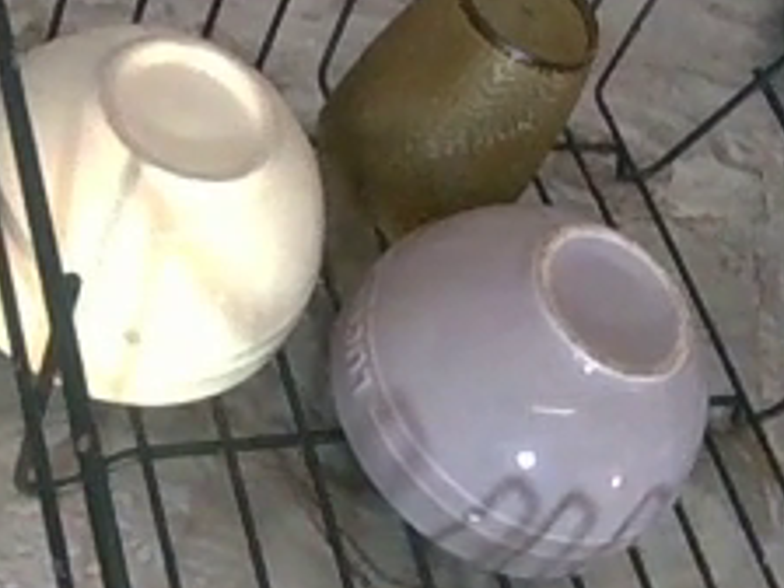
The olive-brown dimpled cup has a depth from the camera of 41.7 cm.
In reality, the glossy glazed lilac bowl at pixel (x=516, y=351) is 10.1 cm wide.
